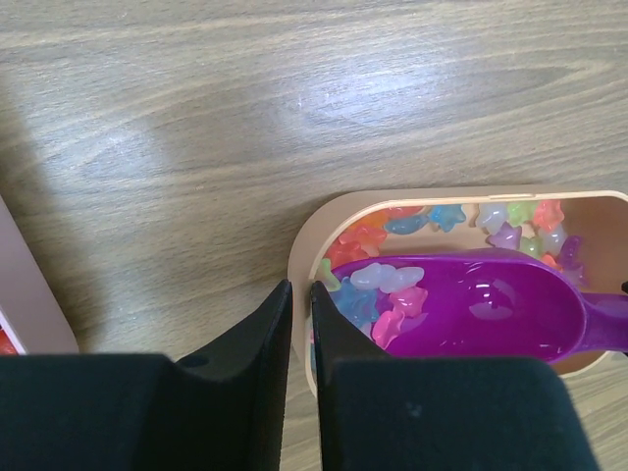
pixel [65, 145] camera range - 150 mm
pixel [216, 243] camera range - 177 mm
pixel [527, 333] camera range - 181 mm
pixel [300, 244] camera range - 173 mm
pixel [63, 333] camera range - 151 mm
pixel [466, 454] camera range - 28 mm
